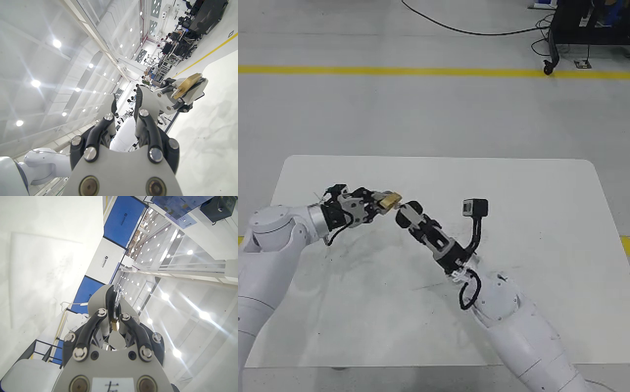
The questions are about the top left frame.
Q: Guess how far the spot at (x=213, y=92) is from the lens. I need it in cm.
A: 31.8
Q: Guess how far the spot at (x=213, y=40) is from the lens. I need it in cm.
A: 206.1
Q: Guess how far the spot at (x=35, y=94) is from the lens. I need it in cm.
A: 286.3
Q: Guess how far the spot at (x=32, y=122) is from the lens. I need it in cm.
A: 307.6
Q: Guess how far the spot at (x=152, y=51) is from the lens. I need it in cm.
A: 602.4
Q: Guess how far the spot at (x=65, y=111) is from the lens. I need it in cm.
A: 426.5
